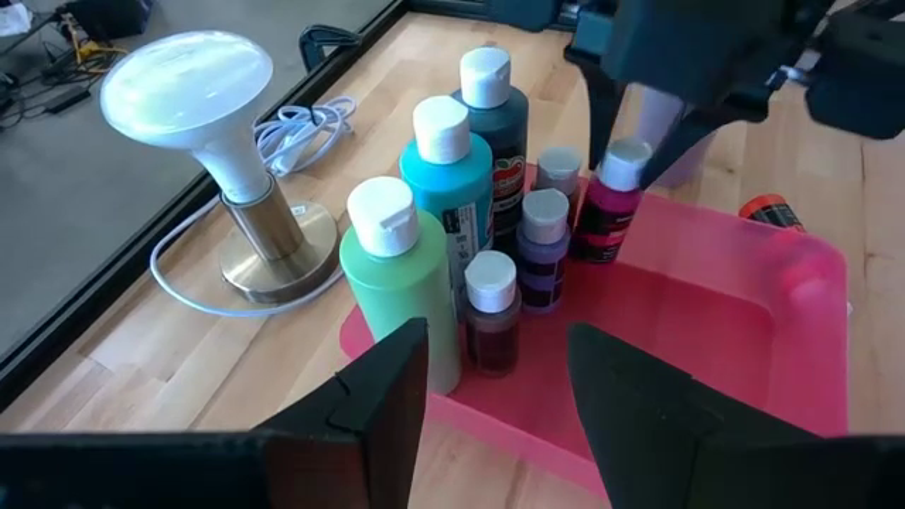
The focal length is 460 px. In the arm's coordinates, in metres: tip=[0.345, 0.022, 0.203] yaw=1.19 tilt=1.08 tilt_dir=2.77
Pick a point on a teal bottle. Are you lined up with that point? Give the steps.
Teal bottle: pixel (447, 160)
Where the gripper would land if lowered vertically: below the picture
Gap right in the picture ~ -0.016 m
Gap up in the picture ~ 0.126 m
Picture right, in the arm's axes = (cos(yaw), sin(yaw)) = (cos(1.19), sin(1.19)) = (0.372, 0.928)
Picture up, in the arm's axes = (-sin(yaw), cos(yaw)) = (-0.928, 0.372)
Move = gap right * picture right + gap up * picture up = -0.016 * (0.372, 0.928) + 0.126 * (-0.928, 0.372) = (-0.123, 0.032) m
Goal = tip + move = (0.345, 0.022) + (-0.123, 0.032) = (0.222, 0.054) m
Distance to move = sqrt((-0.123)**2 + 0.032**2) = 0.127 m
Lined up (within 0.02 m)? 0.127 >= 0.02, so no
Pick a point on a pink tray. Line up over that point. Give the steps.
Pink tray: pixel (717, 294)
Where the gripper would land if lowered vertically: below the picture
Gap right in the picture ~ 0.174 m
Gap up in the picture ~ 0.144 m
Picture right, in the arm's axes = (cos(yaw), sin(yaw)) = (cos(1.19), sin(1.19)) = (0.372, 0.928)
Picture up, in the arm's axes = (-sin(yaw), cos(yaw)) = (-0.928, 0.372)
Move = gap right * picture right + gap up * picture up = 0.174 * (0.372, 0.928) + 0.144 * (-0.928, 0.372) = (-0.069, 0.215) m
Goal = tip + move = (0.345, 0.022) + (-0.069, 0.215) = (0.276, 0.237) m
Distance to move = sqrt((-0.069)**2 + 0.215**2) = 0.226 m
Lined up before moving (within 0.02 m)? 0.226 >= 0.02, so no
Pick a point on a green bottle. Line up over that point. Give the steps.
Green bottle: pixel (393, 260)
Where the gripper would land if lowered vertically: below the picture
Gap right in the picture ~ -0.039 m
Gap up in the picture ~ 0.070 m
Picture right, in the arm's axes = (cos(yaw), sin(yaw)) = (cos(1.19), sin(1.19)) = (0.372, 0.928)
Picture up, in the arm's axes = (-sin(yaw), cos(yaw)) = (-0.928, 0.372)
Move = gap right * picture right + gap up * picture up = -0.039 * (0.372, 0.928) + 0.070 * (-0.928, 0.372) = (-0.079, -0.010) m
Goal = tip + move = (0.345, 0.022) + (-0.079, -0.010) = (0.266, 0.012) m
Distance to move = sqrt((-0.079)**2 + (-0.010)**2) = 0.080 m
Lined up before moving (within 0.02 m)? 0.080 >= 0.02, so no
